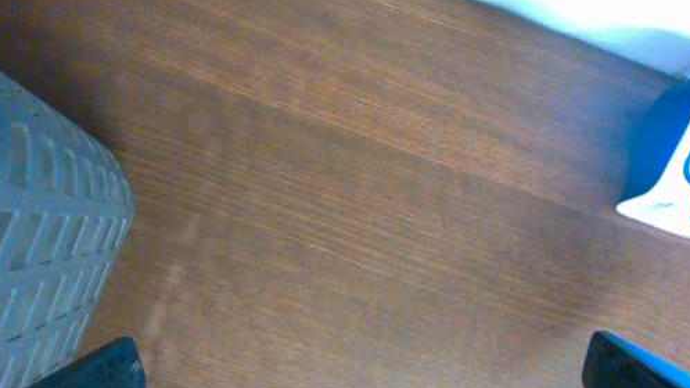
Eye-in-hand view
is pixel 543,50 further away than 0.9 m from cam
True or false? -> False.
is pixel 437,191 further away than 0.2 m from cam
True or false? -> True.
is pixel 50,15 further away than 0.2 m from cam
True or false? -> True.
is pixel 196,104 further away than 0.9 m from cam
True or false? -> False.
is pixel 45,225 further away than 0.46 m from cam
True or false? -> False.
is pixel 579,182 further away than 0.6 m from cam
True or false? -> False.
